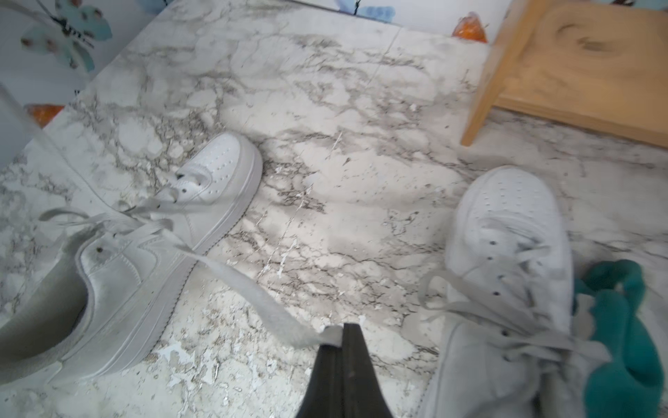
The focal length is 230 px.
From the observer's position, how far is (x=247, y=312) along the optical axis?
0.258 meters

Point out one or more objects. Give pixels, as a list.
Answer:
- teal-green glove (629, 326)

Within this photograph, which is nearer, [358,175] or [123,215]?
[123,215]

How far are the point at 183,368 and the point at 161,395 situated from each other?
0.030 meters

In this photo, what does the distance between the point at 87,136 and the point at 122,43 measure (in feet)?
0.887

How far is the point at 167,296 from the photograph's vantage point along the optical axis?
0.255 metres

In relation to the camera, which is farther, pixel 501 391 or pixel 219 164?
pixel 219 164

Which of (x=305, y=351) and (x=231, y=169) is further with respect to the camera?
(x=231, y=169)

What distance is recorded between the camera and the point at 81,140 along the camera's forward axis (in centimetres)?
39.5

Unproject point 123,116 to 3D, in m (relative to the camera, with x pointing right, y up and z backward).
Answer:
(-0.366, 0.145, -0.402)

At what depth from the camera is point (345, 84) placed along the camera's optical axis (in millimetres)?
360

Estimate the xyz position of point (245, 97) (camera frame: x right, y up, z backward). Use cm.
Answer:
(-14.7, 16.7, -37.9)

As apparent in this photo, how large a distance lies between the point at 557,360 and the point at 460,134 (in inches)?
9.56

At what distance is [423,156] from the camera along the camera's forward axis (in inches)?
11.69

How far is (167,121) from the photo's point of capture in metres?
0.384

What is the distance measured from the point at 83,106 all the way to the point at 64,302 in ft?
1.296

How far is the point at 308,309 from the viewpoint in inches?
9.85

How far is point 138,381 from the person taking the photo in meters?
0.248
